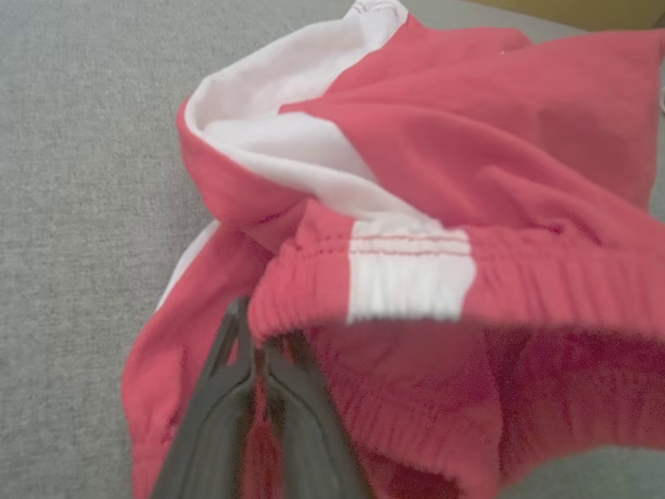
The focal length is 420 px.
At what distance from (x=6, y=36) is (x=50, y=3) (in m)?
0.04

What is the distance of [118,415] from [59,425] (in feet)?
0.04

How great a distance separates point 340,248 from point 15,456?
86 millimetres

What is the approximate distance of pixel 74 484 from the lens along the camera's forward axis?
0.09 metres

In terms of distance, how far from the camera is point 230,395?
0.07 meters

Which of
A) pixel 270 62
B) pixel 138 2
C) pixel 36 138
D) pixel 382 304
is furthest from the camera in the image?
pixel 138 2

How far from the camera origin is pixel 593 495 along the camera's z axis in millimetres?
142

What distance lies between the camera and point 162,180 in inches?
5.49

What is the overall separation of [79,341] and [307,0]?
25.7 cm

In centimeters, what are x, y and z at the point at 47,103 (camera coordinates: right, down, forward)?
(-10.7, -5.6, 14.3)

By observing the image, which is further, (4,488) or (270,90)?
(270,90)

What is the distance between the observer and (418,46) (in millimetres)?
198

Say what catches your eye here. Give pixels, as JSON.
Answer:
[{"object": "garment", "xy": [481, 161]}]

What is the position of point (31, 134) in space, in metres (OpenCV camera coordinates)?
(-0.105, -0.041, 0.132)

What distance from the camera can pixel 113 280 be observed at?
0.11 meters

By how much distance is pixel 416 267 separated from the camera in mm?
78

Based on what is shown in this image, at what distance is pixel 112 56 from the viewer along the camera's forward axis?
172mm

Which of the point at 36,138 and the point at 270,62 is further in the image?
the point at 270,62
